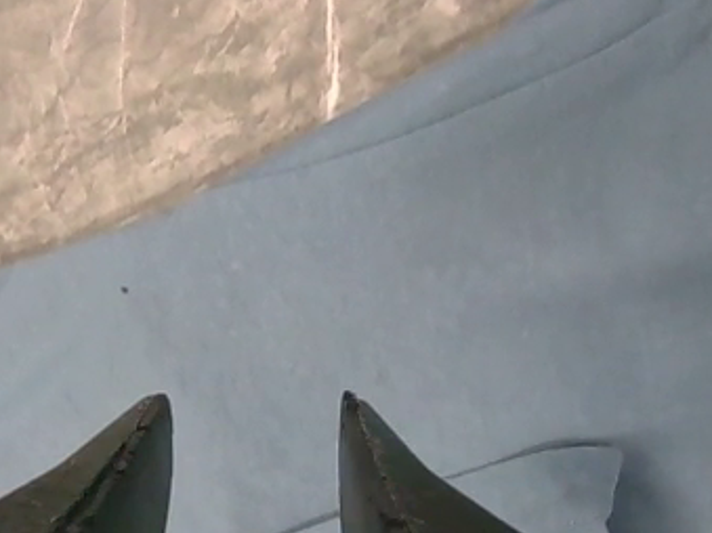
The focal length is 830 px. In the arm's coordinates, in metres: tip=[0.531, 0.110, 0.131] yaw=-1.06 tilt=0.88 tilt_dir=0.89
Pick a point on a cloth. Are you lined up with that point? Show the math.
Cloth: at (593, 257)
Spot straight below the gripper: (419, 350)
Offset right in the picture ≈ 0.049 m
Offset up in the picture ≈ 0.029 m
Picture right, in the arm's axes = (cos(yaw), sin(yaw)) = (cos(-1.06), sin(-1.06)) = (0.489, -0.872)
Picture up, in the arm's axes = (-sin(yaw), cos(yaw)) = (0.872, 0.489)
Move = offset right × picture right + offset up × picture up = 0.049 × (0.489, -0.872) + 0.029 × (0.872, 0.489) = (0.049, -0.029) m
Target = tip + move = (0.531, 0.110) + (0.049, -0.029) = (0.580, 0.081) m
Distance to move = √(0.049² + (-0.029)²) = 0.057 m
Lined up (within 0.02 m)? 0.057 ≥ 0.02, so no
